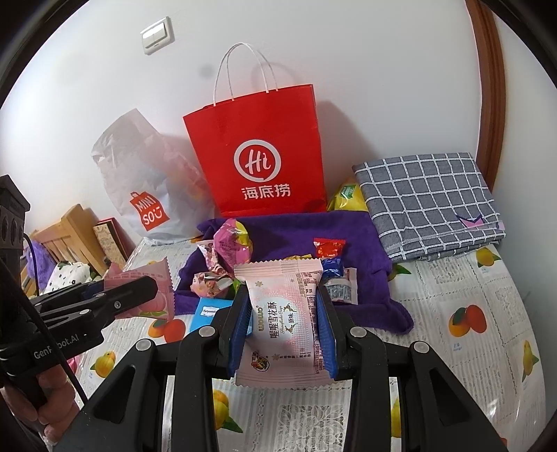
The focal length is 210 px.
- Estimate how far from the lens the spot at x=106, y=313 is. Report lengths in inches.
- ~3.6 in.
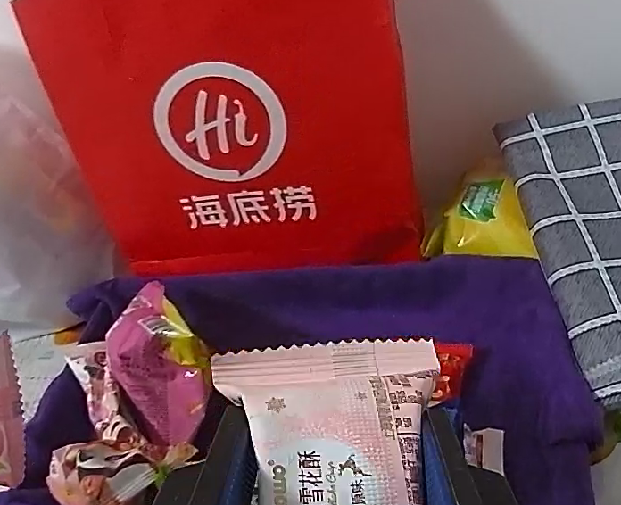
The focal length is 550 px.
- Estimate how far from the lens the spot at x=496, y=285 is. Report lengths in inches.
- ~13.8 in.
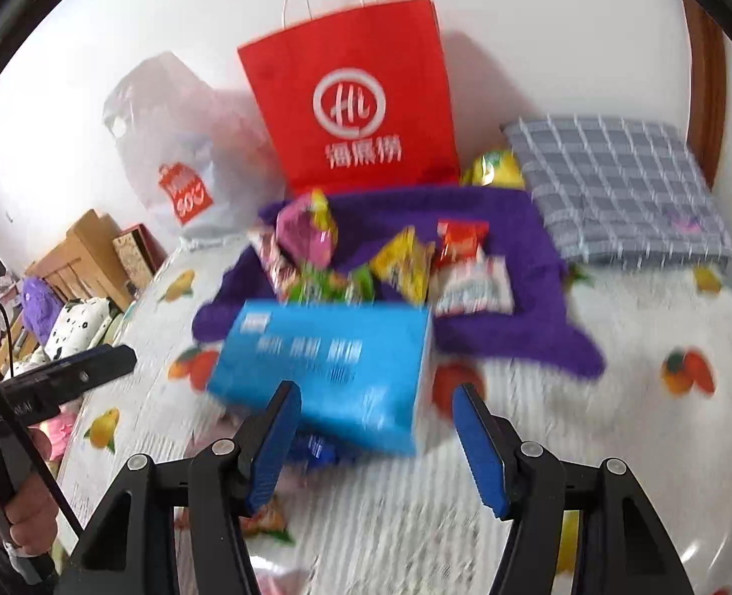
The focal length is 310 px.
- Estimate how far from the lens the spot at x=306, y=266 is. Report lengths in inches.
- ~10.1 in.
